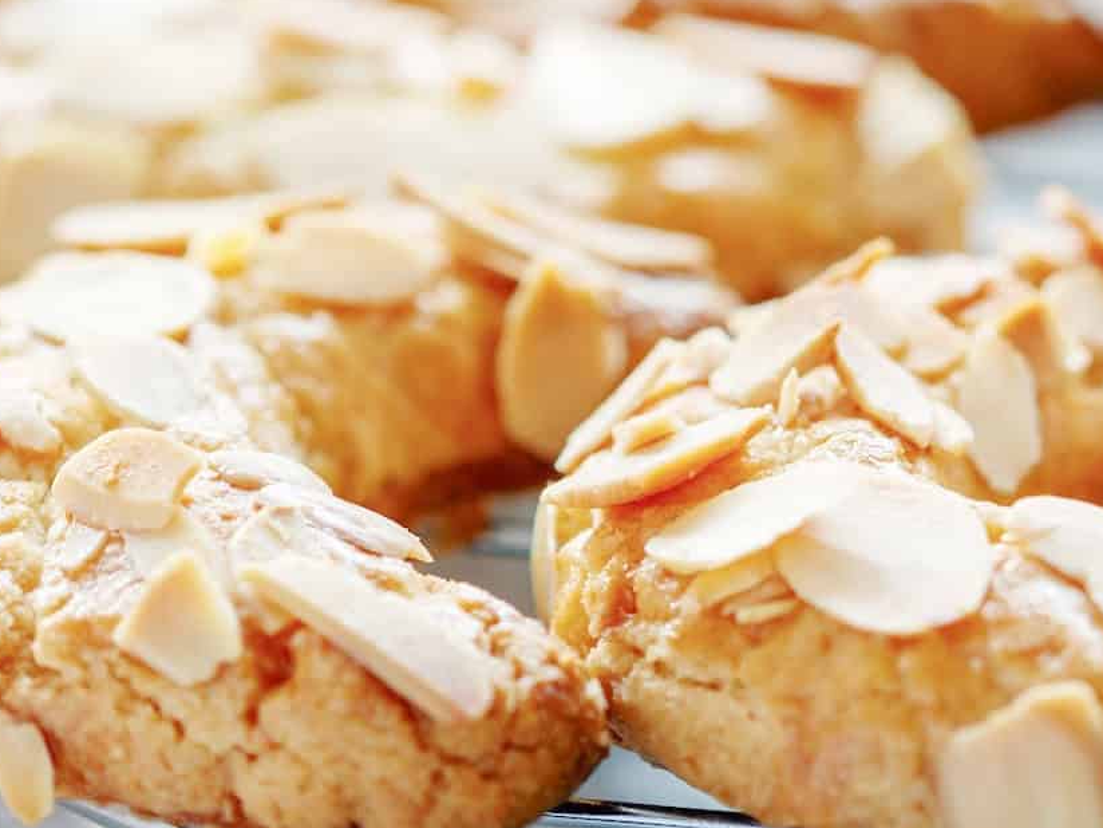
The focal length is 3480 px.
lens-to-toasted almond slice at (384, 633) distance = 0.182 meters
